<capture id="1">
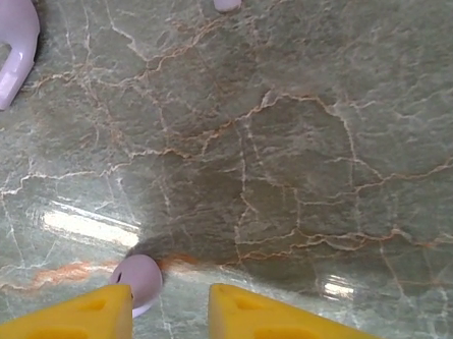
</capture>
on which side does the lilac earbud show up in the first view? left
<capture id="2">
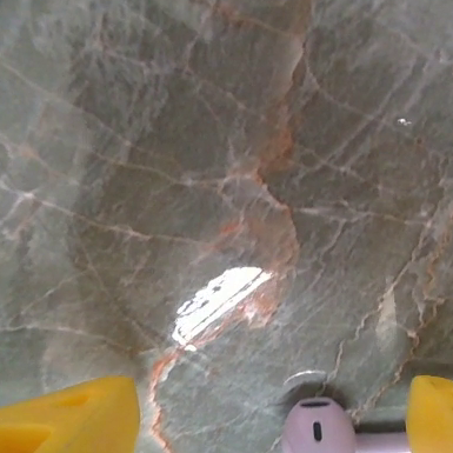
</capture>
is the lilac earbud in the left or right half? right
